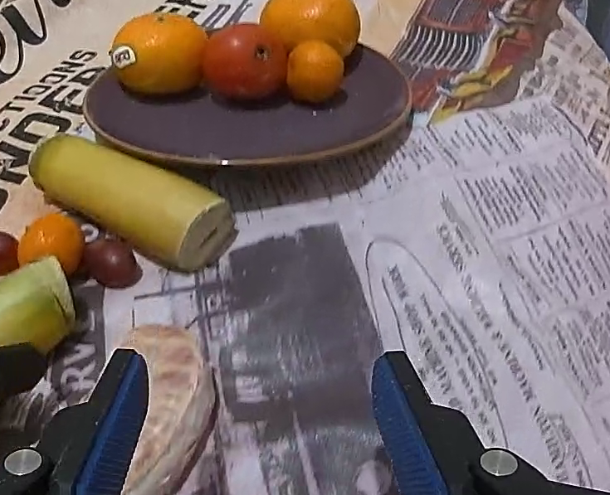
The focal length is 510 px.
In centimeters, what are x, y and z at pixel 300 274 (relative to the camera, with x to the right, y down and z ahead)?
(-0.2, 1.2, 22.8)

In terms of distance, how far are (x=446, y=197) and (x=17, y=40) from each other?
363mm

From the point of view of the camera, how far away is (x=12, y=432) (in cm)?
16.8

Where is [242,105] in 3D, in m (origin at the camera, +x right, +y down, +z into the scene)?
(-0.037, -0.087, 0.305)

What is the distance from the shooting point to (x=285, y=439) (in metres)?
0.182

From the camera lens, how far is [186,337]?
195 millimetres

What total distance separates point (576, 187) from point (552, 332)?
0.098 m

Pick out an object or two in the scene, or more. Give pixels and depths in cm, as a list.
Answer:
- newspaper-print tablecloth (521, 271): 22.7 cm

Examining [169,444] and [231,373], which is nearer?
[169,444]

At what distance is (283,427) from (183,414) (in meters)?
0.040

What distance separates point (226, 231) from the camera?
0.235 metres

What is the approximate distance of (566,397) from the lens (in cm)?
18.4

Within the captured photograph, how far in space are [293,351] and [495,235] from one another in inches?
4.53

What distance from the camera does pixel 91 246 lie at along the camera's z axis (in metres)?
0.219

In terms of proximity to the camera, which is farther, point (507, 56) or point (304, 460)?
point (507, 56)

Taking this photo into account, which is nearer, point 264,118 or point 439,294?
point 439,294

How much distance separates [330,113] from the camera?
0.987ft

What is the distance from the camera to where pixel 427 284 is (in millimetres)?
225
